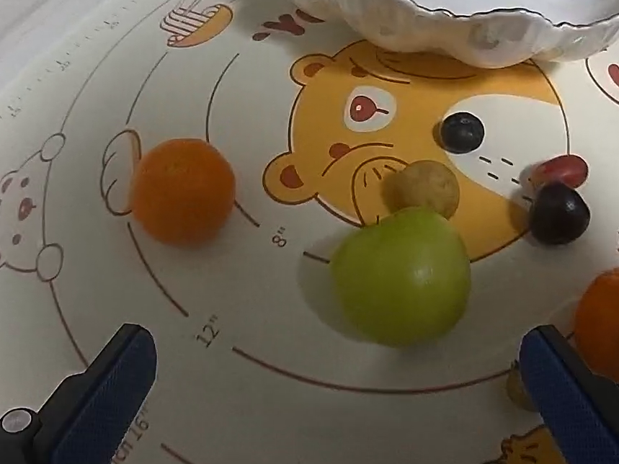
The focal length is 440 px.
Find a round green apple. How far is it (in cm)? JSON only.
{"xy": [401, 273], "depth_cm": 13.5}
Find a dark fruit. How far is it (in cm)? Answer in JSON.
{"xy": [557, 221], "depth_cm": 16.8}
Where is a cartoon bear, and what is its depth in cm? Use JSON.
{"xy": [369, 110], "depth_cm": 22.6}
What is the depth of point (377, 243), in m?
0.140
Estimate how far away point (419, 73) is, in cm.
24.0
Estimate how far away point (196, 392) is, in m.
0.154
